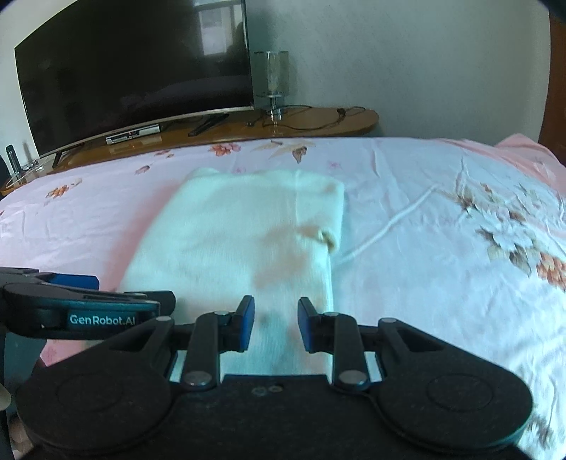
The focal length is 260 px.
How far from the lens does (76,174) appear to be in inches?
19.35

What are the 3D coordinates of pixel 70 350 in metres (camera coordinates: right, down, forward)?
(-0.188, 0.099, 0.167)

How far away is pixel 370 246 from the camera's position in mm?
264

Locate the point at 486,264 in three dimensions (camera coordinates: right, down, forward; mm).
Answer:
(235, 27, 228)

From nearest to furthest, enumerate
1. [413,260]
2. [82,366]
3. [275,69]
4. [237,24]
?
[82,366] → [413,260] → [237,24] → [275,69]

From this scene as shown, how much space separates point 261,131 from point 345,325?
0.84 meters

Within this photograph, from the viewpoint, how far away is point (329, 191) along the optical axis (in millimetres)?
288

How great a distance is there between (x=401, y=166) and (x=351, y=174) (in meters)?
0.10

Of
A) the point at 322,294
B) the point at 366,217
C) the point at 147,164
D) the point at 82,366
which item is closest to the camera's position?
the point at 82,366

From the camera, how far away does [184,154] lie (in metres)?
0.50

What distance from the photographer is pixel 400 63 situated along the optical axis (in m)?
0.91

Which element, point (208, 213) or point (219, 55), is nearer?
point (208, 213)

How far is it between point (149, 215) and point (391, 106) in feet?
3.84

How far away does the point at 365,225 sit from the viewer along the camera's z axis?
0.29m

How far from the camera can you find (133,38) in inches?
25.72

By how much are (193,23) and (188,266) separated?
2.991 ft

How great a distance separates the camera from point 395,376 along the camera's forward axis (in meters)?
0.05

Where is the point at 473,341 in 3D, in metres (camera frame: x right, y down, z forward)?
(0.164, 0.085, 0.165)

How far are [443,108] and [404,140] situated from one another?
860 mm

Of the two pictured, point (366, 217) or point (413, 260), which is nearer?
point (413, 260)

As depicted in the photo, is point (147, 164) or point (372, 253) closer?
point (372, 253)

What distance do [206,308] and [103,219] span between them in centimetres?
26.3

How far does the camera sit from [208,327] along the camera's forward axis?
85mm
